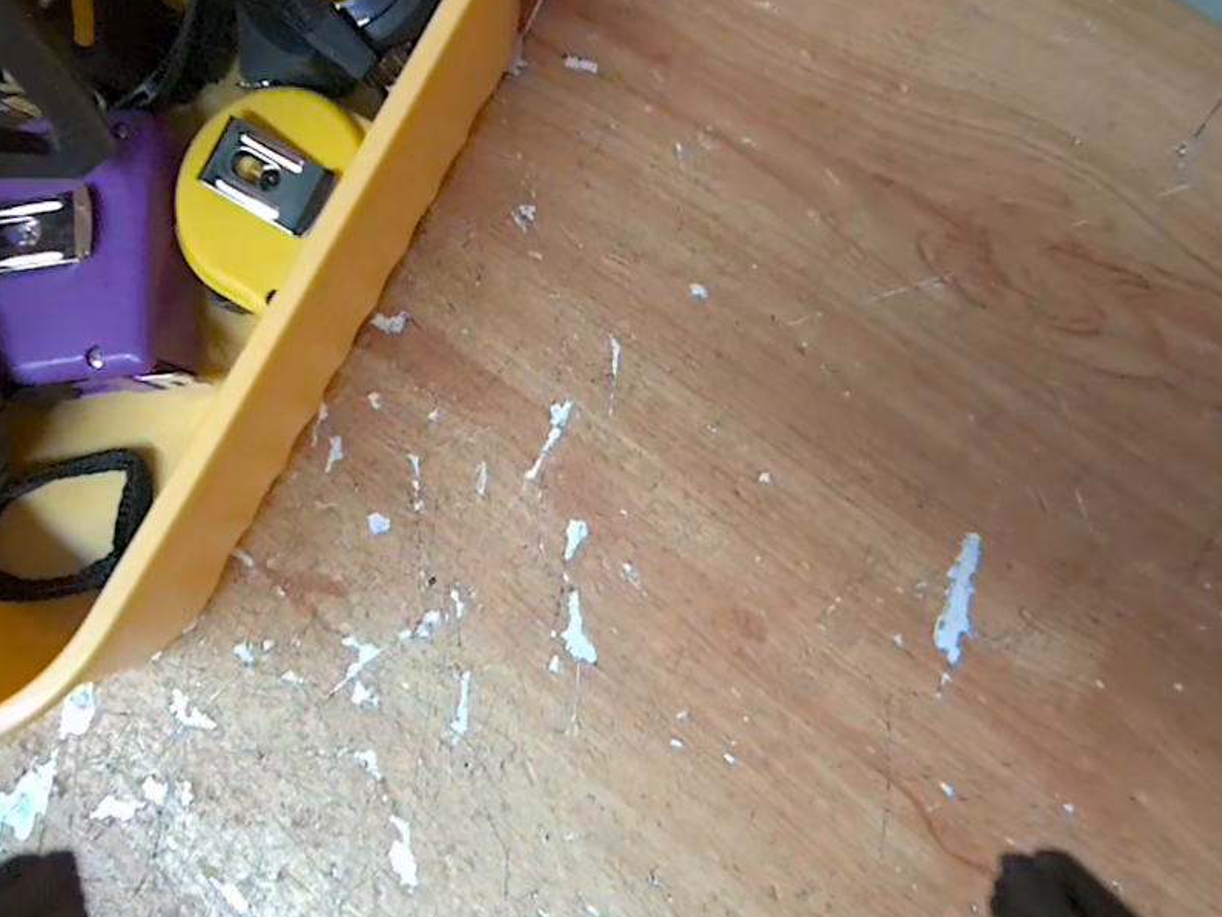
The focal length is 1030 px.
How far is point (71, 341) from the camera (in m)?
0.26
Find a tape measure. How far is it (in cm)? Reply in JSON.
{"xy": [272, 154], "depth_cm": 26.3}
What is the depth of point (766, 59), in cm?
27.5
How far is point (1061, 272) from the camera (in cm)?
25.0
